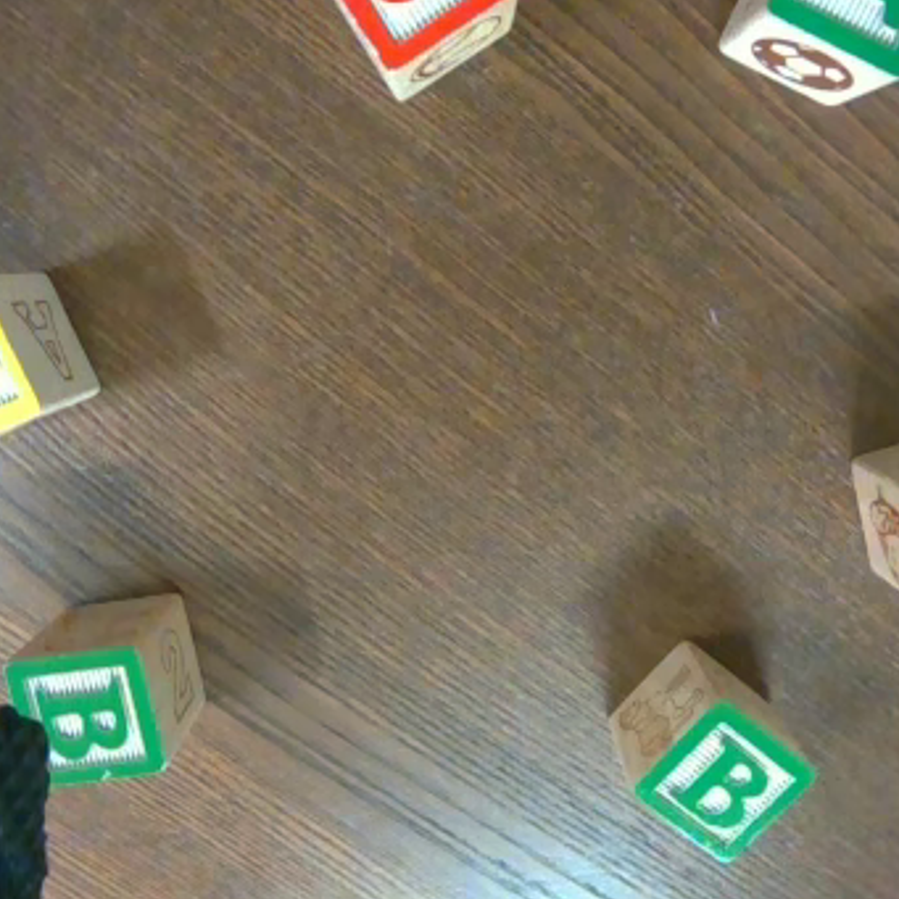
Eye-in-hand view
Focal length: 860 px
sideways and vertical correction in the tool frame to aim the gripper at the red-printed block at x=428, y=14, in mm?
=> 7 mm left and 75 mm up.
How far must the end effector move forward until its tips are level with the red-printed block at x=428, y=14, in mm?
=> 104 mm.
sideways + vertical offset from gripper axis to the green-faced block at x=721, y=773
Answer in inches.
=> 2.2 in right and 2.9 in down.
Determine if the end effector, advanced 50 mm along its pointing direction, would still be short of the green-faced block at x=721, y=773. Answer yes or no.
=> Yes.
